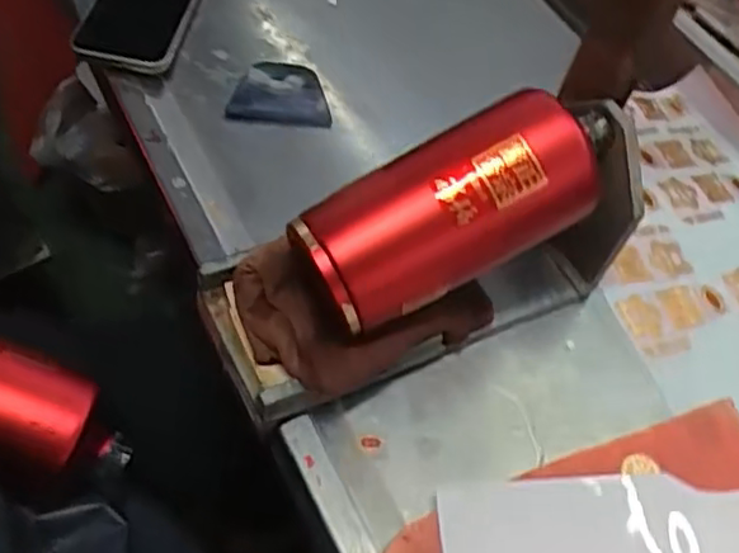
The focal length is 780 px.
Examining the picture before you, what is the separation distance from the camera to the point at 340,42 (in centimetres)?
105.1

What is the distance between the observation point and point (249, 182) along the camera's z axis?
562 mm

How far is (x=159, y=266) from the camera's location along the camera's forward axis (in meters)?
1.228

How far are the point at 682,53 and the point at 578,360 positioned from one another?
312mm

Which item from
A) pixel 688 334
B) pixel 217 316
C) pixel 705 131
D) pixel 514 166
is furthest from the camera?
pixel 705 131

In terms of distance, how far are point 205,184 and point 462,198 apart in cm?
21.8

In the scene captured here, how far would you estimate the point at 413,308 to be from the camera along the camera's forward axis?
432 millimetres

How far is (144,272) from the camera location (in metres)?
1.246

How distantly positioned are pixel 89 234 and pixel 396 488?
0.995m

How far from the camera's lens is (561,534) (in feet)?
1.388

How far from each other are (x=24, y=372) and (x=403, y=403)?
0.232 metres

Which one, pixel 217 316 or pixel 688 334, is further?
pixel 688 334

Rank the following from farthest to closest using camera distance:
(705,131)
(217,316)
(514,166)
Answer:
(705,131), (217,316), (514,166)

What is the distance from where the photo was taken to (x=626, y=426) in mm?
474

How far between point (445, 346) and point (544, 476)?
9.5 centimetres

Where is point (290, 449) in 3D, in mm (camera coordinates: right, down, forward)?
(-45, 98, 439)

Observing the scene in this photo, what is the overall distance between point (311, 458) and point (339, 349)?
0.064 m

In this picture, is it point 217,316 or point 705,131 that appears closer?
point 217,316

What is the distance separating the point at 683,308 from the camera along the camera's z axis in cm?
54.7

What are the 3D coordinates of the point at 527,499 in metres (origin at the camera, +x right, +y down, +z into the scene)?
(0.088, 0.124, 0.434)

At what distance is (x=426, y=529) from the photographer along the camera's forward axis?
1.375ft

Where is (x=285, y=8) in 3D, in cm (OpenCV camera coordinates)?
(-11.2, -35.7, 103.5)

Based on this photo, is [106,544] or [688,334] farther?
[688,334]
